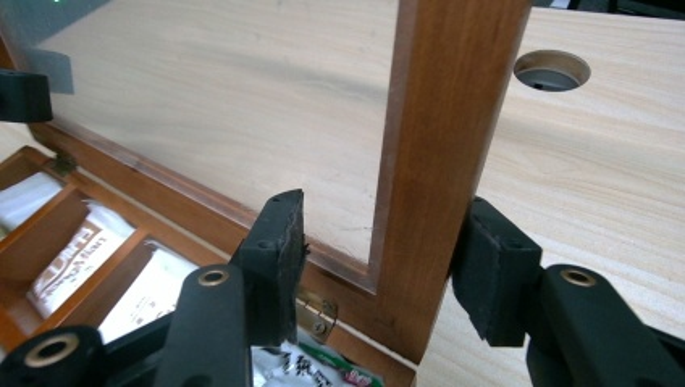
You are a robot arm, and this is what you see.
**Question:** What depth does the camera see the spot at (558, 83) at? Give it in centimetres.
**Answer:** 25.2 centimetres

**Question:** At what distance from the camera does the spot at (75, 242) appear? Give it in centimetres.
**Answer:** 18.1 centimetres

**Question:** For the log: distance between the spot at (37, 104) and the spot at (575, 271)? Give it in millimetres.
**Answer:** 224 millimetres

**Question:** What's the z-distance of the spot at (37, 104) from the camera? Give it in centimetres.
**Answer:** 16.8 centimetres

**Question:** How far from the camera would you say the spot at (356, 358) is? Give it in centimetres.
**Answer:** 11.3 centimetres

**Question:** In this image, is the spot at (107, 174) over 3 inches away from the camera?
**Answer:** Yes

